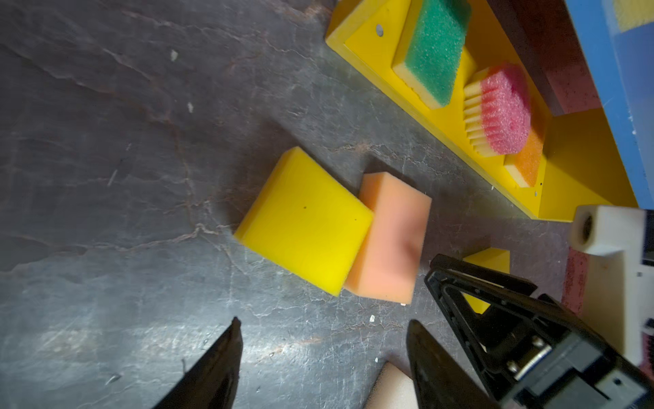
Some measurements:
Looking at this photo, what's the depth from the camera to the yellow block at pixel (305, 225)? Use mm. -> Estimated at 159 mm.
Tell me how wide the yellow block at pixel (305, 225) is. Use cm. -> 8.6 cm, roughly.
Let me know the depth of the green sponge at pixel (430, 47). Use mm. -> It's about 220 mm away.
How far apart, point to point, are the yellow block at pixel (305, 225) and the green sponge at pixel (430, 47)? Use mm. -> ~201 mm
